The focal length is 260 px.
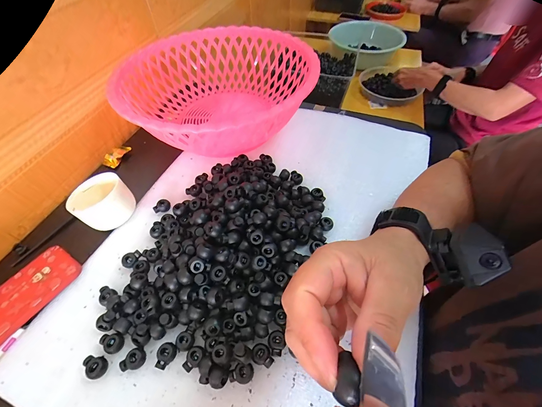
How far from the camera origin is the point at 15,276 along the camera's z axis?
30.6cm

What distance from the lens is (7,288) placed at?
29.5 cm

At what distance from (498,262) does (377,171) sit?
0.239m

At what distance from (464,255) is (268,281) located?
0.559 feet

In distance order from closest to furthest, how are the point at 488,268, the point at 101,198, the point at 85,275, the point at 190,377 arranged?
the point at 488,268 → the point at 190,377 → the point at 85,275 → the point at 101,198

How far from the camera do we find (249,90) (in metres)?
0.521

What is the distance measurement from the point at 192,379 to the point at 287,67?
1.553ft

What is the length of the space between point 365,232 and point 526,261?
151 mm

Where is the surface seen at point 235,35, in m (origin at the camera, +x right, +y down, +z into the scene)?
(-0.066, -0.317, 0.492)

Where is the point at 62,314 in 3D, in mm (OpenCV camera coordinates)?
(-223, 119, 280)

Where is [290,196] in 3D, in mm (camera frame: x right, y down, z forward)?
(26, -10, 355)

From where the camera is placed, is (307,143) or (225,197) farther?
(307,143)

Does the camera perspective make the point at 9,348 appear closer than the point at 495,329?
No

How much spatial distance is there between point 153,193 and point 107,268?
116 millimetres

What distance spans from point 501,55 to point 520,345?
0.883 m

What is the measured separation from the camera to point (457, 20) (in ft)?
4.820

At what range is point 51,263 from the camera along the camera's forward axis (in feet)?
1.018

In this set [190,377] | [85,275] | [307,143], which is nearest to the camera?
[190,377]

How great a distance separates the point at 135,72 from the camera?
0.427 metres

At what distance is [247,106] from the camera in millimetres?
499

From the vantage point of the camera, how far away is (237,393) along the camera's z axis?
0.778 feet

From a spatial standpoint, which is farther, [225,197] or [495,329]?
[225,197]

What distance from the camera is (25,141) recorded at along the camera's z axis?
328mm
